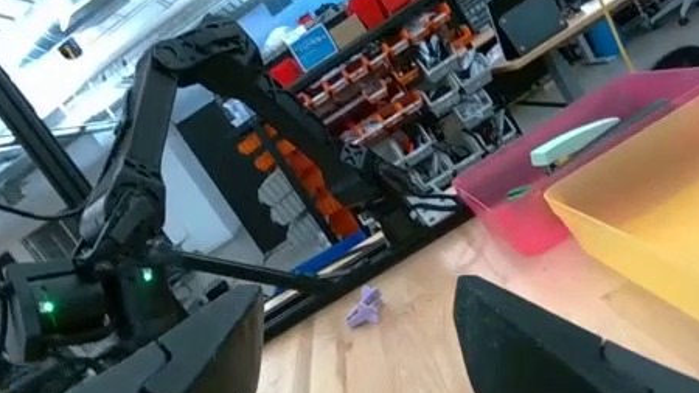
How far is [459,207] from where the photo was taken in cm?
72.3

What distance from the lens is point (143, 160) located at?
18.26 inches

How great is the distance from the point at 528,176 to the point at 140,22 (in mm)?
4562

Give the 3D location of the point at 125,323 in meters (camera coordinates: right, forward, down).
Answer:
(-0.189, 0.403, 0.107)

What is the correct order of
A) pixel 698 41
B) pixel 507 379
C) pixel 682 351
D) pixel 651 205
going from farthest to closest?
pixel 698 41 > pixel 651 205 > pixel 682 351 > pixel 507 379

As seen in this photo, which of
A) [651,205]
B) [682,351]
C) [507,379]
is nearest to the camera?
[507,379]

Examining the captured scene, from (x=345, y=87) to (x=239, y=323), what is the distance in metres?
2.290

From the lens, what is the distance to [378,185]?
0.706 meters

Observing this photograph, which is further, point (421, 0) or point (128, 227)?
point (421, 0)

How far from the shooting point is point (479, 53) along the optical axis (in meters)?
2.326

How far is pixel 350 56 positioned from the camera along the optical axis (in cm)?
228.7

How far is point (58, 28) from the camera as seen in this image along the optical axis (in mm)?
3968

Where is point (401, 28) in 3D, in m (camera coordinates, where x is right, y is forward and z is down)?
(0.222, 2.256, -0.739)

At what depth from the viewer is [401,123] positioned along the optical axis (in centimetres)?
234.7

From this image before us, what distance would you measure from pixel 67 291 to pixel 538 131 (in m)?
0.575

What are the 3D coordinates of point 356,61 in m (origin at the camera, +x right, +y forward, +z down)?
(0.024, 2.297, -0.610)

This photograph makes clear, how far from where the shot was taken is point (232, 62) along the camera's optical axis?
58.5cm

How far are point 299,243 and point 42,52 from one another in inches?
119.60

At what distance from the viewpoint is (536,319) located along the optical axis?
84mm

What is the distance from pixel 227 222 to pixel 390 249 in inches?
172.29

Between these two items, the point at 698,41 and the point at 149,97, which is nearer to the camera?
the point at 149,97

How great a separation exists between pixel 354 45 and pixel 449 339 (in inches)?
76.91

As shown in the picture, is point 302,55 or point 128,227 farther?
point 302,55
